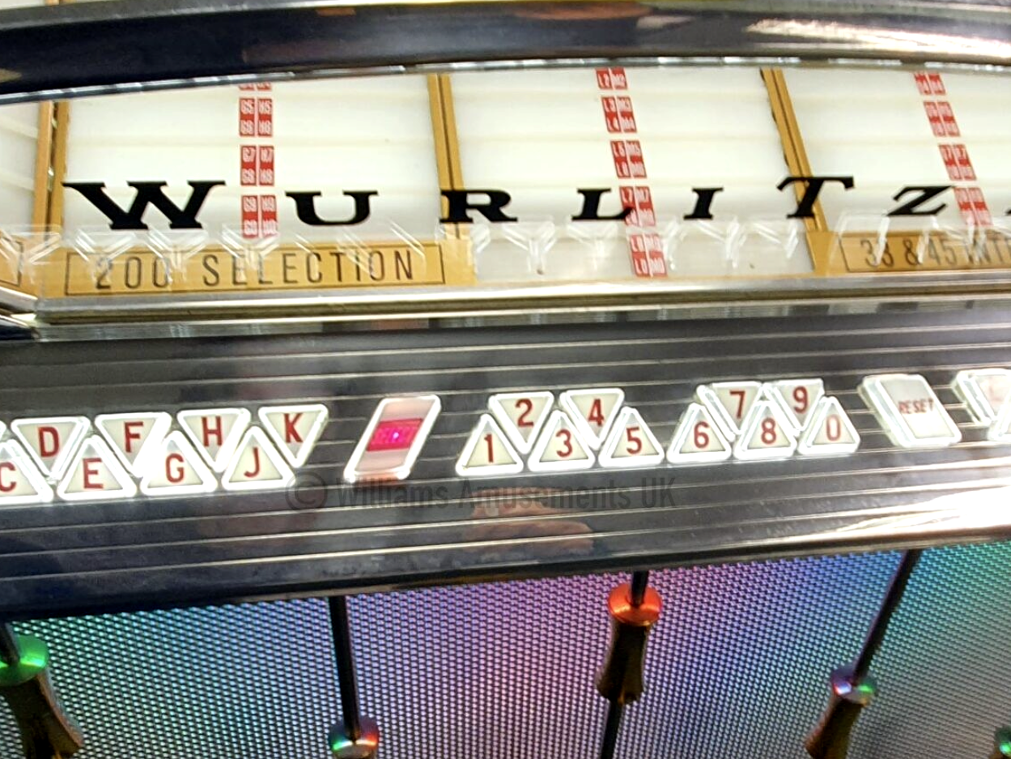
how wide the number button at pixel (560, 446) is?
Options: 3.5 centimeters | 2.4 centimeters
3.5 centimeters
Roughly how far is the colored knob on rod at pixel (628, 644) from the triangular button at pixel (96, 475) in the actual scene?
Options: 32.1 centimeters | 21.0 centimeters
32.1 centimeters
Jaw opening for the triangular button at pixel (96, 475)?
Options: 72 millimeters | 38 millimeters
38 millimeters
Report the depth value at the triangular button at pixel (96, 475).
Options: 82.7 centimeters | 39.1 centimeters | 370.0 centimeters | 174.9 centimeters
82.7 centimeters
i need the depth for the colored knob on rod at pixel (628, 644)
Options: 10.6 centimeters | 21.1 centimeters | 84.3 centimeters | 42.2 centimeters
84.3 centimeters
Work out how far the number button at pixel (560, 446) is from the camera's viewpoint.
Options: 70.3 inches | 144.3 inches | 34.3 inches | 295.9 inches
34.3 inches
